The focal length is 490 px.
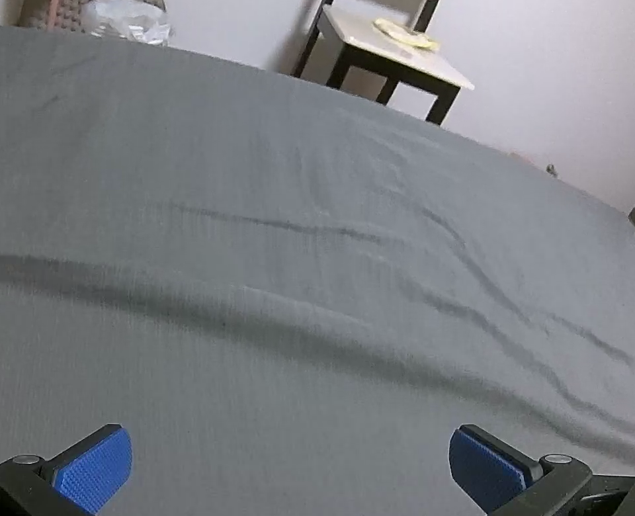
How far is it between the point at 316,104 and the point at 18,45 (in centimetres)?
35.8

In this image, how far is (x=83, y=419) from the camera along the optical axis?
0.675 feet

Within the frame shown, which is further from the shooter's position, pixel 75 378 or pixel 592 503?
pixel 75 378

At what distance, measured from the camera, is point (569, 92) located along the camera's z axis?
185.4 centimetres

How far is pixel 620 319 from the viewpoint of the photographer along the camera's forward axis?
0.531m

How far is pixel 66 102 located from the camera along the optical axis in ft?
1.285

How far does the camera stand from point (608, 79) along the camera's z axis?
71.67 inches

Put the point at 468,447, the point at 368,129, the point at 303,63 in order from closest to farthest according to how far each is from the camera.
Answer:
the point at 468,447
the point at 368,129
the point at 303,63

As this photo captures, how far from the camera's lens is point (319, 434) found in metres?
0.259

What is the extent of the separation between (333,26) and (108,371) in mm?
1271

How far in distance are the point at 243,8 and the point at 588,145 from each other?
1.636 meters

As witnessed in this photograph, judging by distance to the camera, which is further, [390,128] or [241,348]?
[390,128]

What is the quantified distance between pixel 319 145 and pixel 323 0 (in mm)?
1169

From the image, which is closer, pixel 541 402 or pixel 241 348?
pixel 241 348

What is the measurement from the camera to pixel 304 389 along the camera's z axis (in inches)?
10.90

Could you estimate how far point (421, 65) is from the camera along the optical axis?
4.195 feet

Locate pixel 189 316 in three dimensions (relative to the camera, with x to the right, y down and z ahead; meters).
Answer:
(-0.074, 0.033, 0.280)

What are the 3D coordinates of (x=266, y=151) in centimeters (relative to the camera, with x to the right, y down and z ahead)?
(-4.6, -9.9, 45.0)

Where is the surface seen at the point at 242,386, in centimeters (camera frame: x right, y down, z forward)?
(-4.1, 7.0, 26.0)

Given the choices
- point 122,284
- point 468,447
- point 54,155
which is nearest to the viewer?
point 468,447

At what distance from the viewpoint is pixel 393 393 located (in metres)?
0.305

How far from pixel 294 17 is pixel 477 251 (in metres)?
1.354

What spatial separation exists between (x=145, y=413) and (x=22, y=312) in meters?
0.090
